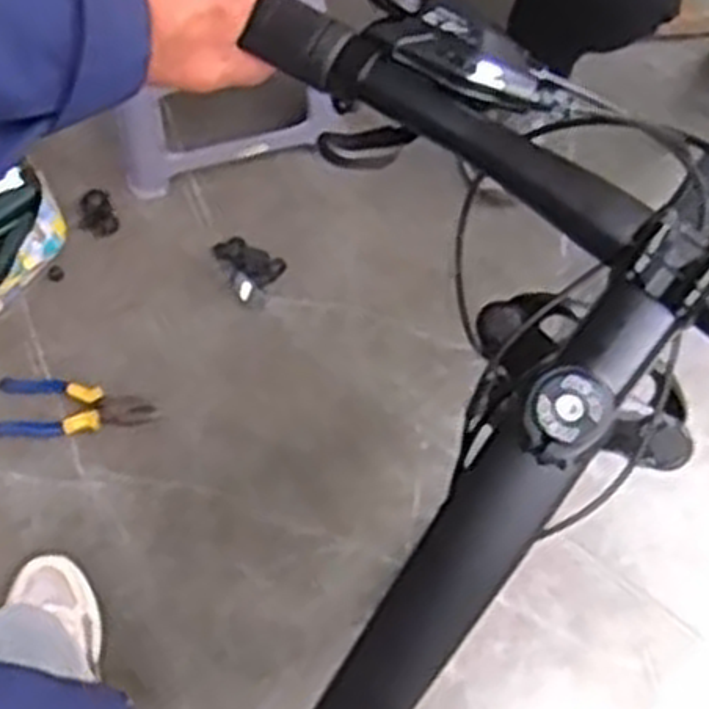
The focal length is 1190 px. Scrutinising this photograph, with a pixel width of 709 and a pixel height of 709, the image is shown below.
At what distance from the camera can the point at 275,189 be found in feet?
4.961

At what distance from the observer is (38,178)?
147.8 centimetres

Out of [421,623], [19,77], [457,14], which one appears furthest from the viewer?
[421,623]

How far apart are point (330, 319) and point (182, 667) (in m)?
0.449

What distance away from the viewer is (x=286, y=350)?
58.57 inches

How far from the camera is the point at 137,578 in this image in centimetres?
138.6

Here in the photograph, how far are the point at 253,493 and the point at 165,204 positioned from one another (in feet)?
1.275

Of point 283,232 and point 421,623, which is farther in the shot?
point 283,232

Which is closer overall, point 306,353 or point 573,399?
point 573,399

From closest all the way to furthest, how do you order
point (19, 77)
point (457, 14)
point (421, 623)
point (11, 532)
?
point (19, 77) → point (457, 14) → point (421, 623) → point (11, 532)

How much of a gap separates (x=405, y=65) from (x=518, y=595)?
0.954m

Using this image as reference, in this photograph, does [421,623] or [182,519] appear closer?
[421,623]

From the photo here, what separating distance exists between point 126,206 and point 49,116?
40.56 inches

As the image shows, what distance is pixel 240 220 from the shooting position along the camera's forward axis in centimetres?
151.2

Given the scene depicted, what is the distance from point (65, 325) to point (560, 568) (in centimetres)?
66.7

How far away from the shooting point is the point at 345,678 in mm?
663

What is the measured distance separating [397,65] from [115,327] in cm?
99.9

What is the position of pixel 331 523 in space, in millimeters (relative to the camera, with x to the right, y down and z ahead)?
(-27, 199, 1422)

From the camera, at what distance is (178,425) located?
4.765 feet

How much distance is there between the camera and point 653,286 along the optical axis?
50.2 centimetres

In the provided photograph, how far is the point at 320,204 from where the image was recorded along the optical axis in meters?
1.505

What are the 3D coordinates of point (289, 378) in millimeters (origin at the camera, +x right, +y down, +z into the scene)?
(-81, 30, 1476)

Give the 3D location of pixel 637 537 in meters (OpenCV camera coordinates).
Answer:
(0.334, 0.215, 1.421)
